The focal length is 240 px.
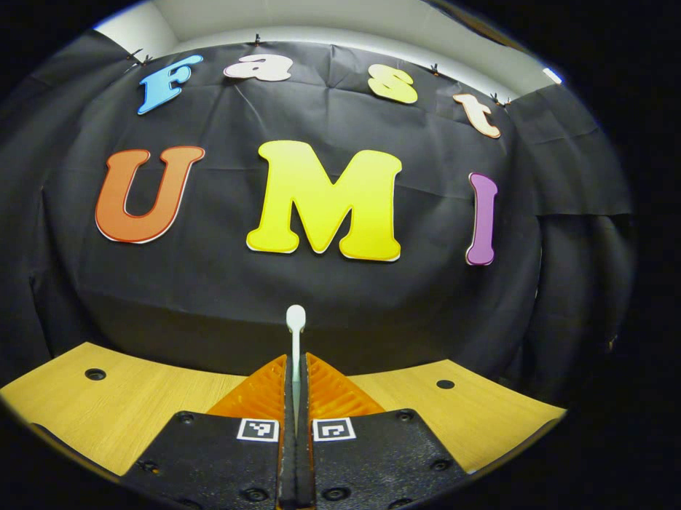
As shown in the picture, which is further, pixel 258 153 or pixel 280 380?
pixel 258 153

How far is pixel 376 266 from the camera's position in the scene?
0.53m

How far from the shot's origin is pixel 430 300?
56.9cm

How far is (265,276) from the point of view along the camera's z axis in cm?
45.3

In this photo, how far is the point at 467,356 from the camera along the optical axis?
0.62 meters

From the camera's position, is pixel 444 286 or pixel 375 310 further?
pixel 444 286

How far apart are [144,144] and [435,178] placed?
2.678ft

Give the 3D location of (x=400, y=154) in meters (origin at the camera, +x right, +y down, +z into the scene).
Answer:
(0.177, -0.310, 0.575)

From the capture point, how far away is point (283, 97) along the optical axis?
0.51 m

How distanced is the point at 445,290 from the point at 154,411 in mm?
725

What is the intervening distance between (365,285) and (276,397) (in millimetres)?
436

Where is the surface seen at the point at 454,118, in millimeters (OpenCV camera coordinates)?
(469, -586, 675)

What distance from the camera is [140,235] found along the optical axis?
0.37m

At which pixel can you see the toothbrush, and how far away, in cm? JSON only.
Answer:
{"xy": [296, 319], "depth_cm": 15.2}

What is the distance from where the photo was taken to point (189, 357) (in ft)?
1.24

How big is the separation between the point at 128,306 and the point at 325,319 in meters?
0.44

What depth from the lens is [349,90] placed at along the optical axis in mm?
561

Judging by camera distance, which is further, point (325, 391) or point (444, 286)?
point (444, 286)
